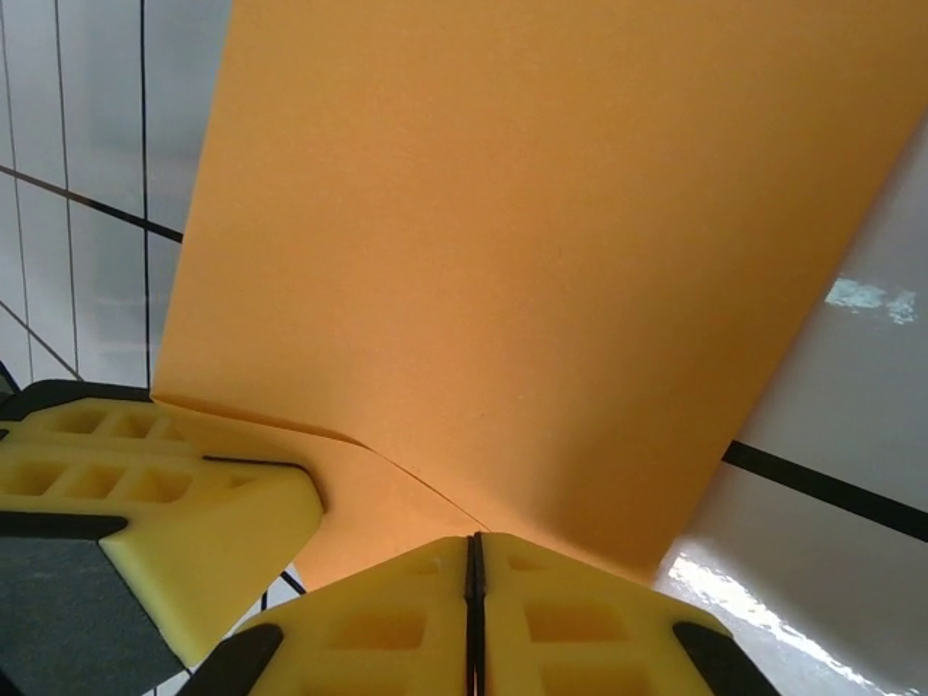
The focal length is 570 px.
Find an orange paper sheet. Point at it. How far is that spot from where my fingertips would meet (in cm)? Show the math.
Where the fingertips would meet: at (476, 565), depth ≈ 9.3 cm
Orange paper sheet: at (514, 245), depth ≈ 9.8 cm
Forward = object depth - fingertip depth = 9.8 - 9.3 = 0.5 cm
Right of the fingertips ≈ 0.7 cm
Down from the fingertips ≈ -5.3 cm
Total distance = √(forward² + right² + down²) = √(0.5² + 0.7² + (-5.3)²) = 5.4 cm
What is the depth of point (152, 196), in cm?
22.4
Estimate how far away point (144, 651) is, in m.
0.110
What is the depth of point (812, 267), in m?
0.081
